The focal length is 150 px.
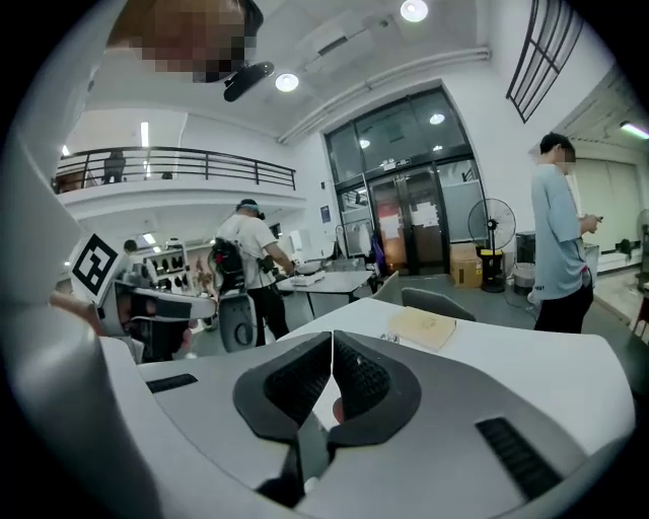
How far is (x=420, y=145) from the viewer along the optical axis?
274.7 centimetres

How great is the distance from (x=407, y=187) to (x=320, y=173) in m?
2.336

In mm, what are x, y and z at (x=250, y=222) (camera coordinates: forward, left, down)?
(941, 529, -236)

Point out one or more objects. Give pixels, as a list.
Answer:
- table (527, 356)

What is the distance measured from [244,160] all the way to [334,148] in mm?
2540

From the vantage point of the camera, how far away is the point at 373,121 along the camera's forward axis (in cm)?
319.2

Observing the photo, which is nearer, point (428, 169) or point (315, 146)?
point (428, 169)

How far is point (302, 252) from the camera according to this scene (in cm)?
446.1

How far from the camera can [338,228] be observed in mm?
4109

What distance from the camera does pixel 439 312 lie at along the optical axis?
611 mm

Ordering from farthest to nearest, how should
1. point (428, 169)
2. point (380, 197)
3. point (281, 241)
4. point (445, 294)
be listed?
point (281, 241) → point (380, 197) → point (428, 169) → point (445, 294)

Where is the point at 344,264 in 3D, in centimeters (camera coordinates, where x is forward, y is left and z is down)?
(369.8, -33.6, 15.2)

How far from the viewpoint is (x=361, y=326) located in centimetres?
63.5

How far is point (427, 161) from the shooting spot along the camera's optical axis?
273.1 centimetres

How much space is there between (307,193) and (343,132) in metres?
2.118

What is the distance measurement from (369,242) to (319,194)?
197.6cm

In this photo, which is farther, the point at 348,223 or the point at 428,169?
the point at 348,223

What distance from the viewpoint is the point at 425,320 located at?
1.630ft
